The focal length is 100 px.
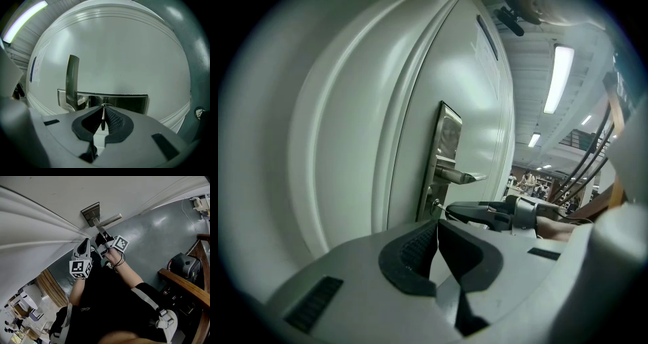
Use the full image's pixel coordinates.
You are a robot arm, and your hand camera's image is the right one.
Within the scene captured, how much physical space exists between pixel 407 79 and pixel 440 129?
92 mm

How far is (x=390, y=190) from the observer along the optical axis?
0.139m

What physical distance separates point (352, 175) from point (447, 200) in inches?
8.68

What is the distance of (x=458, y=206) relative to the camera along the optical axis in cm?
17.7

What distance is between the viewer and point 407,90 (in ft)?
0.363

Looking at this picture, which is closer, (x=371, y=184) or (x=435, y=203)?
(x=371, y=184)

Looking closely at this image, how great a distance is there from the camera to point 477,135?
30.8cm

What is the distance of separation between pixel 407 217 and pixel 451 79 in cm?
28.9

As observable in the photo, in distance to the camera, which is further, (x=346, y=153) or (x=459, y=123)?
(x=459, y=123)

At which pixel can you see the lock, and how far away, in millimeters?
(433, 203), 199 millimeters

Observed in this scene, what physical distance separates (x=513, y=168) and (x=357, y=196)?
647.1cm

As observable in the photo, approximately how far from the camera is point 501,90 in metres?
0.472

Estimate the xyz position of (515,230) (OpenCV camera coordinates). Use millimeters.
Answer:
(118, 87, 112)

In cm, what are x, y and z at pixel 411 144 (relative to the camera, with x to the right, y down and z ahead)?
(-3.5, -4.0, 14.5)

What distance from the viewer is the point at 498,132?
0.538 m

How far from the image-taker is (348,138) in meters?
0.071

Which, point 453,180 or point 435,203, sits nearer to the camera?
point 453,180

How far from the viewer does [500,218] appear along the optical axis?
13.8 cm
